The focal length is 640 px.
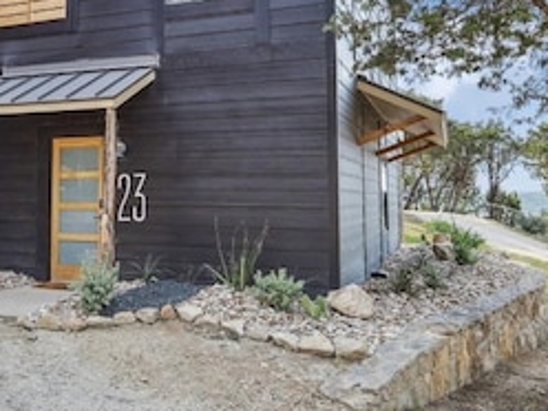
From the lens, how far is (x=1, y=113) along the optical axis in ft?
24.9

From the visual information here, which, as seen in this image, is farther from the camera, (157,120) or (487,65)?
(157,120)

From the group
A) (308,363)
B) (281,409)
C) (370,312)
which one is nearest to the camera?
(281,409)

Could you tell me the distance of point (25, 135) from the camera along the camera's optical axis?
8.12 m

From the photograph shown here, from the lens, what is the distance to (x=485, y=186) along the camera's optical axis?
3631cm

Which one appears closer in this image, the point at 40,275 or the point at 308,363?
the point at 308,363

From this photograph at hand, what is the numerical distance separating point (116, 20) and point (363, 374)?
5.20 m

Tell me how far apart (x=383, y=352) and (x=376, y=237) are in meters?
4.60

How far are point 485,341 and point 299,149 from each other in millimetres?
2588

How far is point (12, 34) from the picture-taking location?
26.8ft

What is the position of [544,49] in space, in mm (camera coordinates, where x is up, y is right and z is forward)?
(1490, 2471, 6452)

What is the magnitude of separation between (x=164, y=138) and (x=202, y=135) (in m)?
0.49

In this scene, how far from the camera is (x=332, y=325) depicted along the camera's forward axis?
20.3ft

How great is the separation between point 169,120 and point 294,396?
390cm

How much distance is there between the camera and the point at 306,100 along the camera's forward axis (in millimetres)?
7142

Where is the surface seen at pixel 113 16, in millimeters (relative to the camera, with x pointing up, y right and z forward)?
(2406, -2035, 7786)

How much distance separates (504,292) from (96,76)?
5.51 meters

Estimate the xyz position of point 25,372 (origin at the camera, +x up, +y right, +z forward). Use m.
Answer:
(-1.27, -1.91, 4.82)

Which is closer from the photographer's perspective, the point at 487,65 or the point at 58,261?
the point at 487,65

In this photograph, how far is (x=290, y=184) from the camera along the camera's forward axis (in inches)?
284

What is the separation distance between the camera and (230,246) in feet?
24.3

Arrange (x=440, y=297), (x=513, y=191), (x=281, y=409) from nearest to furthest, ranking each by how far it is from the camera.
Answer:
(x=281, y=409) → (x=440, y=297) → (x=513, y=191)

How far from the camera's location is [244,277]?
700cm
